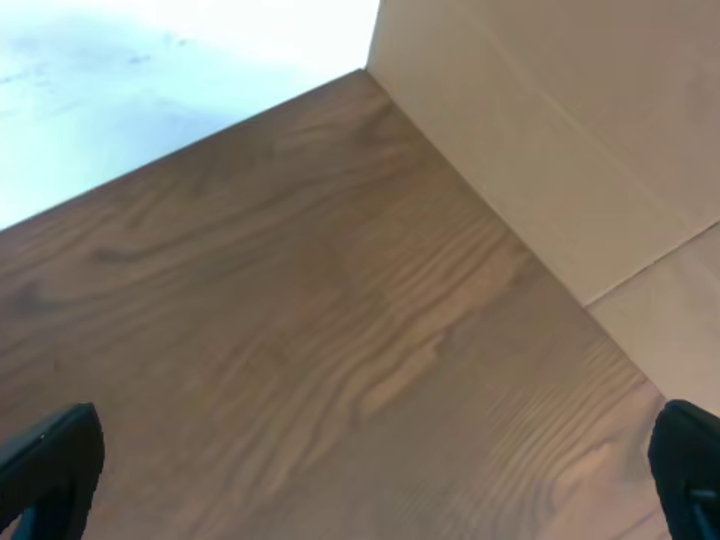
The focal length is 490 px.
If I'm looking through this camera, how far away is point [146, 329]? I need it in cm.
It's roughly 46.5 cm from the lens.
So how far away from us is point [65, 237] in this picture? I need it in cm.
Approximately 49.2 cm.
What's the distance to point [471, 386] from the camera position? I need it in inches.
Looks like 19.0 in.
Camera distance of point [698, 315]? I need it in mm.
Its depth is about 410 mm.
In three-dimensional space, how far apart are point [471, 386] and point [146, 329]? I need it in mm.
Close to 318 mm.
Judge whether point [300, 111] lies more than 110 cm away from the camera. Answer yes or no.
No
